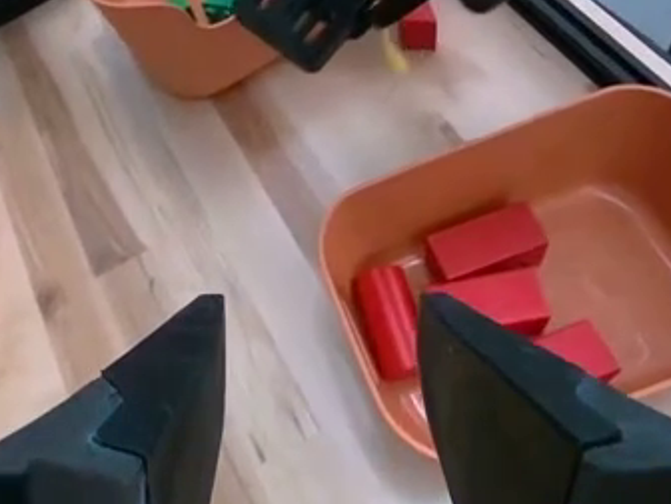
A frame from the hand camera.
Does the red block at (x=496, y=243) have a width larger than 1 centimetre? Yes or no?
Yes.
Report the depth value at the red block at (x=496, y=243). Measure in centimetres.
About 36.2 centimetres.
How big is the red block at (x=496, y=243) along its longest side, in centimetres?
About 6.4 centimetres.
